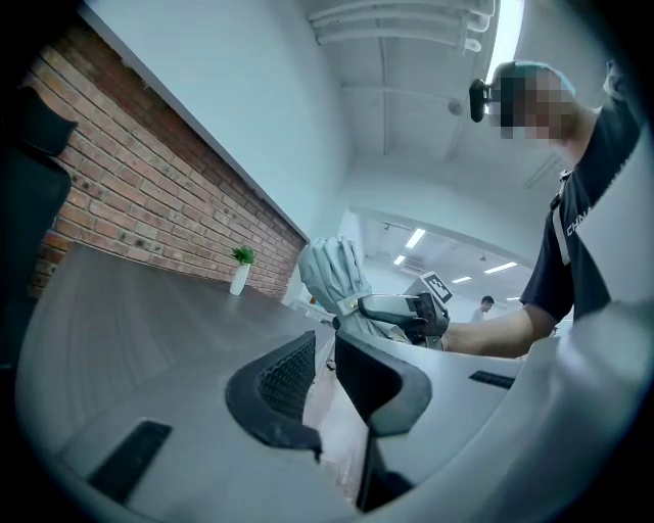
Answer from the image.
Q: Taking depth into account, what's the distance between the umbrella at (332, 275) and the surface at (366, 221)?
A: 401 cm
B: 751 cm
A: A
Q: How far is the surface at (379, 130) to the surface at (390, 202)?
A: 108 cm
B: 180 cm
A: A
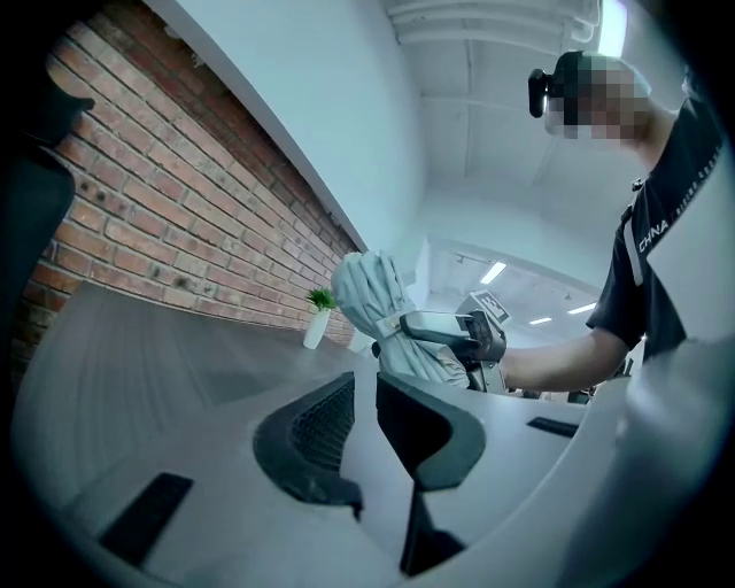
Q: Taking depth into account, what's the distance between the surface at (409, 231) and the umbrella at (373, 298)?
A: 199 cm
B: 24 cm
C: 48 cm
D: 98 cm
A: A
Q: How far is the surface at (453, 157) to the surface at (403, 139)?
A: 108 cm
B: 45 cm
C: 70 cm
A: A
